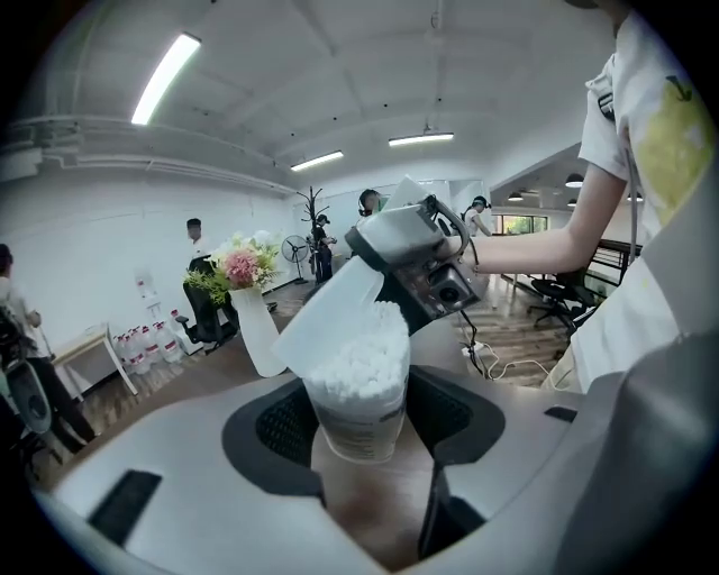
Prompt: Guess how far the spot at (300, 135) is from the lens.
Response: 293.0 cm, roughly.

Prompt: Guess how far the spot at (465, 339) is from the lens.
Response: 149.4 cm, roughly.

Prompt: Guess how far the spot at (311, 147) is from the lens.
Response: 342.5 cm, roughly.

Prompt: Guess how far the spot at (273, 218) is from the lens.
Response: 407.2 cm, roughly.

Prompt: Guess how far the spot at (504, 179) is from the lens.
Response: 303.2 cm, roughly.

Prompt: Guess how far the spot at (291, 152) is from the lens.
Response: 342.7 cm, roughly.

